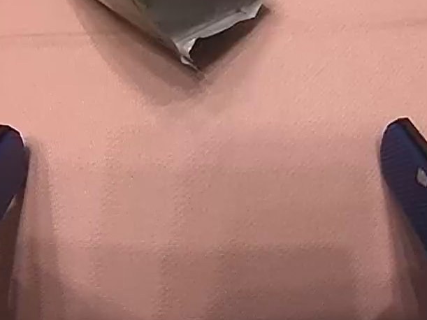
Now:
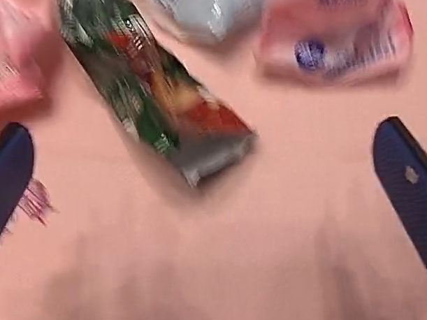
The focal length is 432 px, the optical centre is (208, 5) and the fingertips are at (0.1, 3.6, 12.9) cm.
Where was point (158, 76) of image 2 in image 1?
out of view
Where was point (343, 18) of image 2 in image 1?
out of view
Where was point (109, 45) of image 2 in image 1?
out of view
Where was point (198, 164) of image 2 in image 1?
[192, 30]
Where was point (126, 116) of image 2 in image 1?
out of view
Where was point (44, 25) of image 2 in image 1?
out of view
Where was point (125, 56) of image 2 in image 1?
out of view
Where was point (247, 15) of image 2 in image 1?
out of view
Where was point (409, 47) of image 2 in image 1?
out of view
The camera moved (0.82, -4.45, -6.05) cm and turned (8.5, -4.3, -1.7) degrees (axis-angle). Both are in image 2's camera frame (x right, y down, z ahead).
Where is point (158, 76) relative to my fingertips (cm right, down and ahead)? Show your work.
In image 1: out of view, so can't triangulate
Depth ≈ 18.0 cm
Right of the camera = (x − centre x) × depth / focal length = (158 − 208) × 18.0 / 432 = -2.1 cm
Down from the camera = (y − centre y) × depth / focal length = (76 − 5) × 18.0 / 432 = 3.0 cm
Offset = (right, down, depth) − fingertips = (-2.1, 3.0, 18.0) − (0.1, 3.6, 12.9) = (-2.2, -0.6, 5.1) cm
Between the fingers? no
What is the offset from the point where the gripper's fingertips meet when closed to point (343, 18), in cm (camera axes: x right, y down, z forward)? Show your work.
In image 1: out of view, so can't triangulate
Depth ≈ 19.9 cm
Right of the camera ≈ 6.4 cm
Down from the camera ≈ 0.6 cm
Offset = (right, down, depth) − fingertips = (6.4, 0.6, 19.9) − (0.1, 3.6, 12.9) = (6.3, -3.0, 7.0) cm
Between the fingers? no
